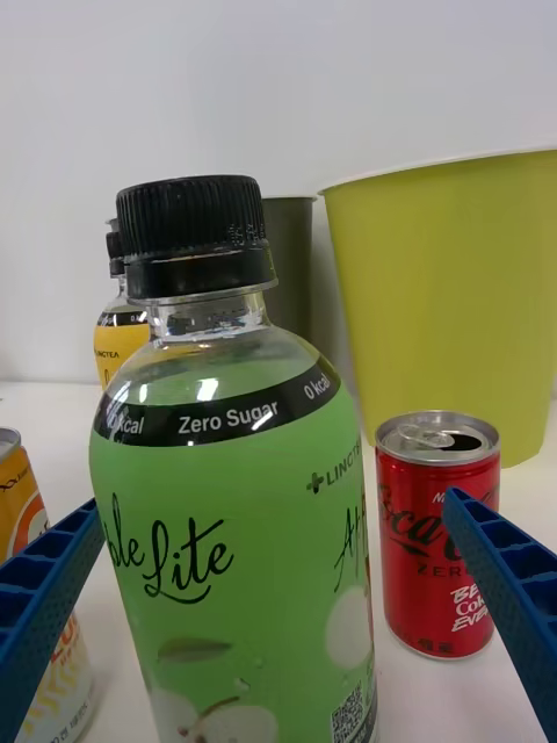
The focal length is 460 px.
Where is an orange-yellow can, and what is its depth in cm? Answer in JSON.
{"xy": [64, 700], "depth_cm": 18.4}
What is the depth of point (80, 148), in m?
0.58
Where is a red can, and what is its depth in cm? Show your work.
Position in the image: (426, 592)
Endpoints: (438, 411), (438, 657)
Apparent size = 657 − 411 = 246 px
Real size ≈ 11.2 cm
Distance from the camera = focal length × real size ÷ apparent size = 460 × 11.2 ÷ 246 = 20.9 cm
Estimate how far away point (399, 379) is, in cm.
35.6
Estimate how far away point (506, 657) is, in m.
0.20
